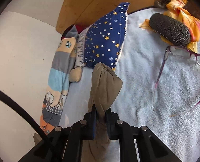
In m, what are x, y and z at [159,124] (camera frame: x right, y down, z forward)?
(0.115, 0.082, 0.110)

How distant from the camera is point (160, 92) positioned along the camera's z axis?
13.4 cm

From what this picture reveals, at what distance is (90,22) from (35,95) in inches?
39.27

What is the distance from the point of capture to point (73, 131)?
5.8cm

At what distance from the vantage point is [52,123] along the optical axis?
0.493 meters

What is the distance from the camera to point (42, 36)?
0.720 metres

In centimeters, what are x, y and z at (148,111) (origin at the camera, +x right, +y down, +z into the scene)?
(10.3, 6.3, 14.2)

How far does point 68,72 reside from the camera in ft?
1.662

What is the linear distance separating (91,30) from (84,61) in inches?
6.67

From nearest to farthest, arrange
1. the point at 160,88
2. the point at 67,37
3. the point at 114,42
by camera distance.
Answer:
1. the point at 160,88
2. the point at 114,42
3. the point at 67,37

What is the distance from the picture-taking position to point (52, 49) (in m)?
0.829

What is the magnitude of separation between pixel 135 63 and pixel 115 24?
0.167 metres

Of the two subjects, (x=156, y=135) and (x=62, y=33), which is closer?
(x=156, y=135)

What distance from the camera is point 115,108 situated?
0.700 ft

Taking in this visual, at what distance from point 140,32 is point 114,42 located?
0.328 ft

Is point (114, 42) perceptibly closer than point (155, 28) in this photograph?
No

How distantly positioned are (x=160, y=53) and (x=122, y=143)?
8.17 inches

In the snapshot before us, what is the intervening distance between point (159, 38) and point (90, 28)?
13.50 inches

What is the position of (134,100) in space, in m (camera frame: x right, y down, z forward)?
(0.084, 0.047, 0.180)

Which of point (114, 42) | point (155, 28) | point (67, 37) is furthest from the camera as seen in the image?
point (67, 37)

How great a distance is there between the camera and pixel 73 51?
48.5 cm

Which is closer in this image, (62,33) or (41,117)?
(41,117)

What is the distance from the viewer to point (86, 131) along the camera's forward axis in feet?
0.208
